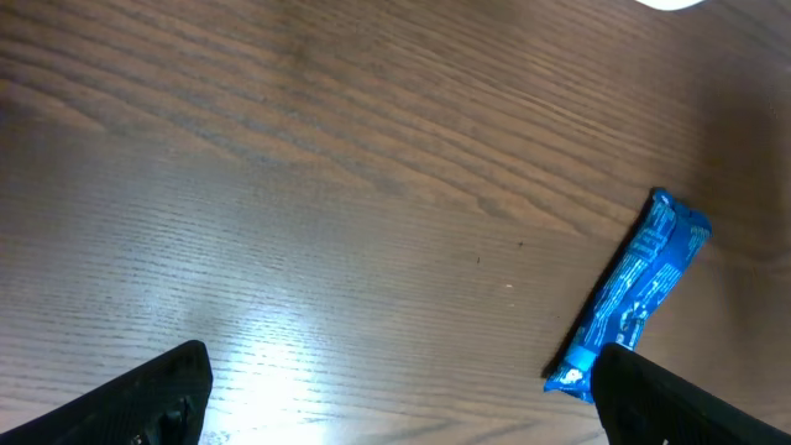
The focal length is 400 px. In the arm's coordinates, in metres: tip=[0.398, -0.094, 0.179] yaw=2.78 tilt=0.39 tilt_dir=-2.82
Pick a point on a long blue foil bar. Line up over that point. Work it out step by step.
Long blue foil bar: pixel (674, 230)
Going straight down, the gripper lands at: (311, 216)
Gap right in the image ≈ 0.298 m
Gap up in the image ≈ -0.021 m
Image right, in the arm's axes = (cos(yaw), sin(yaw)) = (cos(2.78), sin(2.78)) = (-0.935, 0.354)
Image up, in the arm's axes = (-sin(yaw), cos(yaw)) = (-0.354, -0.935)
Move = gap right × image right + gap up × image up = 0.298 × (-0.935, 0.354) + (-0.021) × (-0.354, -0.935) = (-0.271, 0.125) m
New position = tip + move = (0.398, -0.094) + (-0.271, 0.125) = (0.127, 0.031) m
Distance to move = √((-0.271)² + 0.125²) = 0.298 m
Lined up already (within 0.02 m)? 0.298 ≥ 0.02, so no
